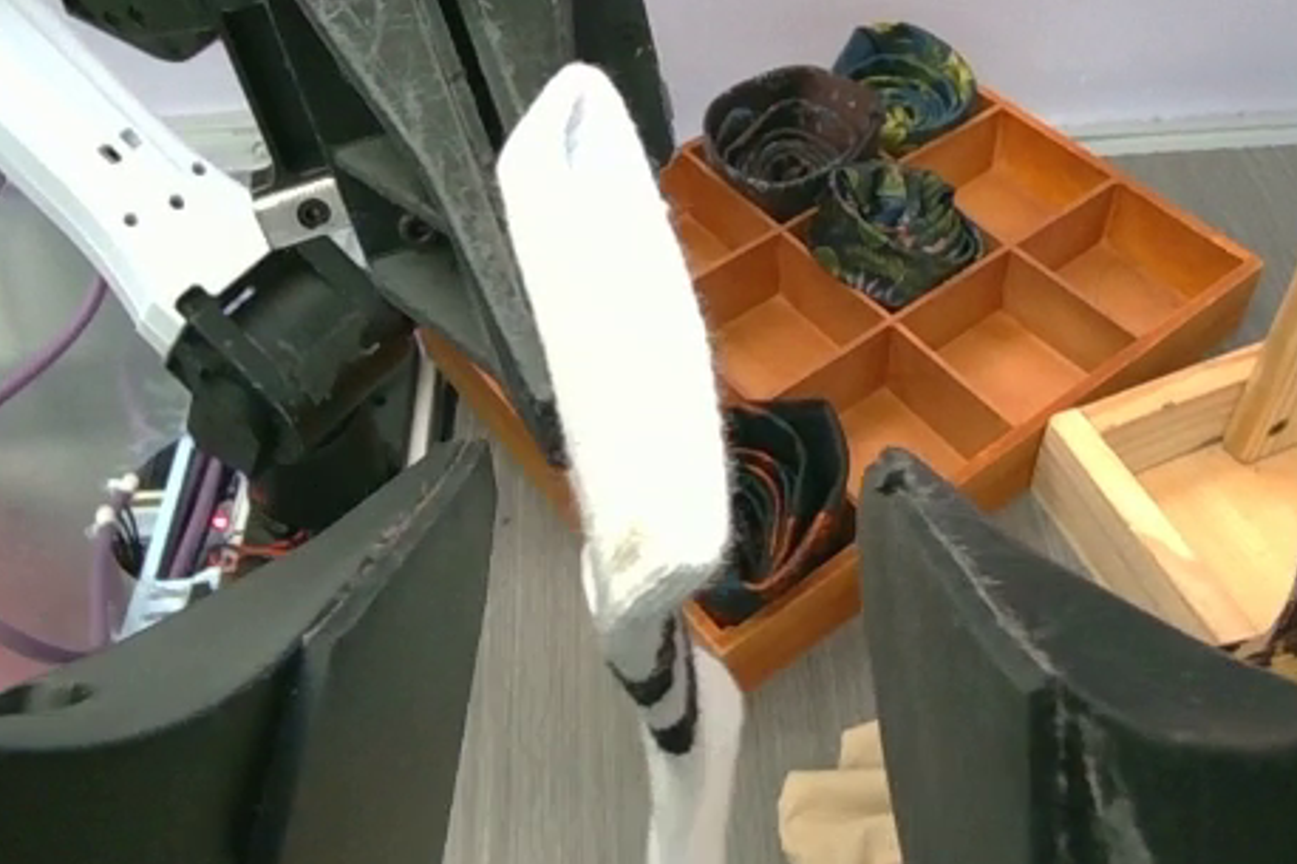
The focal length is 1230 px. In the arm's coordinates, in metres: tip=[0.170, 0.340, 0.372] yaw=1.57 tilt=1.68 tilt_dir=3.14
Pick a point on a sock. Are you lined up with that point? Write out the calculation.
Sock: pixel (601, 262)
Spot straight below the gripper: (665, 469)
Offset right in the picture ≈ -0.007 m
Offset up in the picture ≈ 0.006 m
Picture right, in the arm's axes = (cos(yaw), sin(yaw)) = (cos(1.57), sin(1.57)) = (0.001, 1.000)
Picture up, in the arm's axes = (-sin(yaw), cos(yaw)) = (-1.000, 0.001)
Move = offset right × picture right + offset up × picture up = -0.007 × (0.001, 1.000) + 0.006 × (-1.000, 0.001) = (-0.006, -0.007) m
Target = tip + move = (0.170, 0.340) + (-0.006, -0.007) = (0.164, 0.333) m
Length of the move = √((-0.006)² + (-0.007)²) = 0.009 m
Lined up (within 0.02 m)? 0.009 < 0.02, so yes
